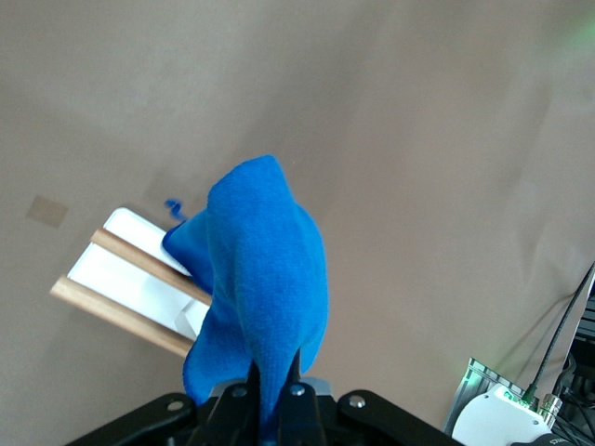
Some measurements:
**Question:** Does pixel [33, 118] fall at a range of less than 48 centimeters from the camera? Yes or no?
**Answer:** Yes.

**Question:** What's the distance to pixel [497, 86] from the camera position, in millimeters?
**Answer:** ~630 millimeters.

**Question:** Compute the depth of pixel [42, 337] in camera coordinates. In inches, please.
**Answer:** ~14 inches.

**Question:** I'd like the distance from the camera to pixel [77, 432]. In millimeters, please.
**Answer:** ~371 millimeters.

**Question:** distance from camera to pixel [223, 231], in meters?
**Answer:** ~0.15 meters.

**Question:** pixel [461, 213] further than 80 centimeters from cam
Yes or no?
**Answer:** No.

